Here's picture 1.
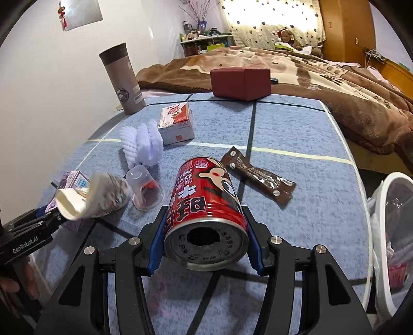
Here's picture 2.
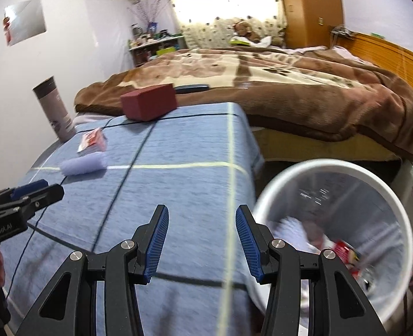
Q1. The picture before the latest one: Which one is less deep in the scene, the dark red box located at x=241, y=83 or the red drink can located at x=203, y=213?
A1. red drink can

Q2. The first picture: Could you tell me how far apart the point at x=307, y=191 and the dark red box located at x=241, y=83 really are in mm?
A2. 225

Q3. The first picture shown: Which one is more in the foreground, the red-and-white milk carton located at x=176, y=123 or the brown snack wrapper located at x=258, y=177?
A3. brown snack wrapper

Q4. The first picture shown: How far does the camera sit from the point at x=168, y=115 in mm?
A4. 250

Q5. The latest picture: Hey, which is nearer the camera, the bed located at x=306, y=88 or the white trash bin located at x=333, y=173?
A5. white trash bin

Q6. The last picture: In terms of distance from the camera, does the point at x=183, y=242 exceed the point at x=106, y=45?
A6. no

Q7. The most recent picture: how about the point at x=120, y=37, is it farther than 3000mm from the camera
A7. no

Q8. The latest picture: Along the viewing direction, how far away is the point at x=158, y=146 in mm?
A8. 303

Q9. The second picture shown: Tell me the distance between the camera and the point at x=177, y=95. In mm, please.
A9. 639

